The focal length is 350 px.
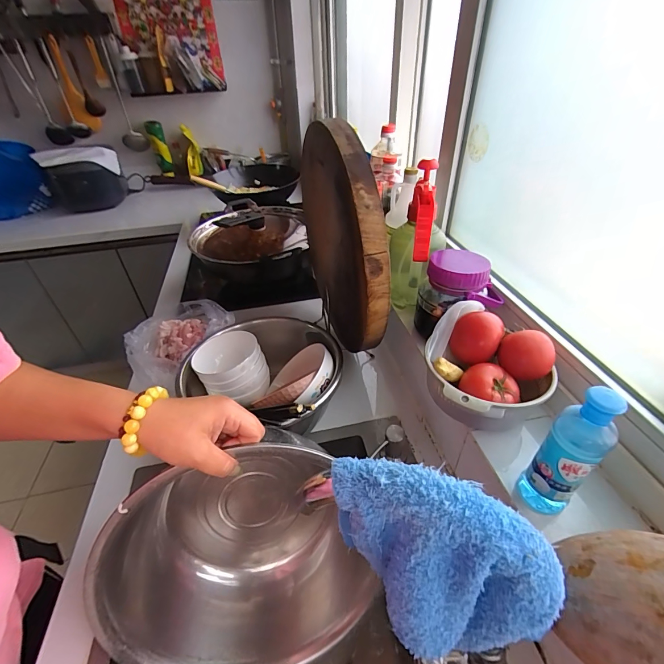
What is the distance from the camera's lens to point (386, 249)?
18.90 inches

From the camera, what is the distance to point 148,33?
63.83 inches

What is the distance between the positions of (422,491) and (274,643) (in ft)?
1.354

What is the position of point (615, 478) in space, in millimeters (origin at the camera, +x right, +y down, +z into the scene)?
(334, 173, 413)

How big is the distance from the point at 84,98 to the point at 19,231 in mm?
680

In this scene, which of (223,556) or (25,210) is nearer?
(223,556)

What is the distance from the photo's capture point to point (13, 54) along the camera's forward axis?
4.893 ft

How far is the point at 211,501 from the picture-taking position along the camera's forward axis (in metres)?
0.503

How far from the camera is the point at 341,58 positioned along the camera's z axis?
1211 mm

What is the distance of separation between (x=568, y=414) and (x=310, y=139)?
22.30 inches

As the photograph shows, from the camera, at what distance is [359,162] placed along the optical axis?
48.0 centimetres

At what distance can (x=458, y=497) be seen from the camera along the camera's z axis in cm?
20.1

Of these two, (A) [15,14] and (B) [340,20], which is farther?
(A) [15,14]

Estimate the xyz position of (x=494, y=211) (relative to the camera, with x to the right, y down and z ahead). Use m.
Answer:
(0.332, -0.245, 0.717)

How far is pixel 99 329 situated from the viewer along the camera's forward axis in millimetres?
1602

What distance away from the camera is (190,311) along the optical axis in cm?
85.3

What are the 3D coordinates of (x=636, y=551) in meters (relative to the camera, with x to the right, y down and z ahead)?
(0.229, 0.165, 0.264)

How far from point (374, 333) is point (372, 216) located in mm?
183

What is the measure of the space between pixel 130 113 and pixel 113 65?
18.9 centimetres

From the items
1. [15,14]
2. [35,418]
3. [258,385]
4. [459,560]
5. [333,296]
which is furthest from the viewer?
[15,14]

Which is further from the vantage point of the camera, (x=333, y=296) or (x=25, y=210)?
(x=25, y=210)

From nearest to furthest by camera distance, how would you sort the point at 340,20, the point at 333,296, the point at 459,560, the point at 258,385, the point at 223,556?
the point at 459,560 → the point at 223,556 → the point at 258,385 → the point at 333,296 → the point at 340,20

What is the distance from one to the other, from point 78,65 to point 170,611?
2.083 m
